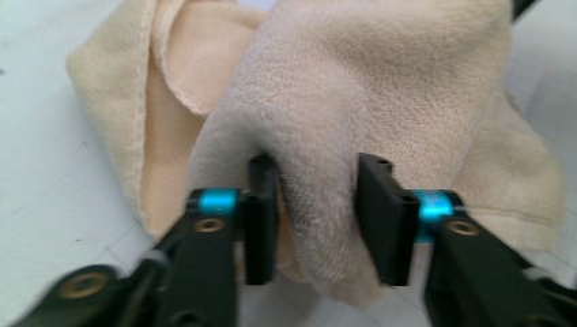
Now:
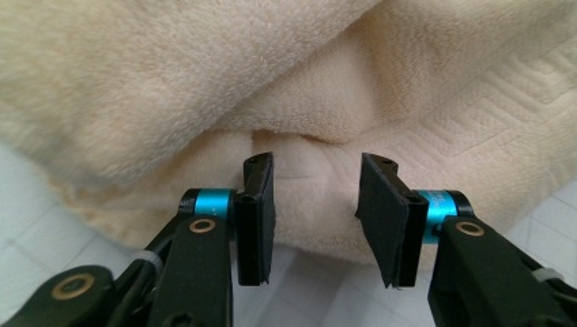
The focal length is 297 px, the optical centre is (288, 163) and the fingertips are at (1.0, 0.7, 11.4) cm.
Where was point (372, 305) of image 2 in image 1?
[357, 316]
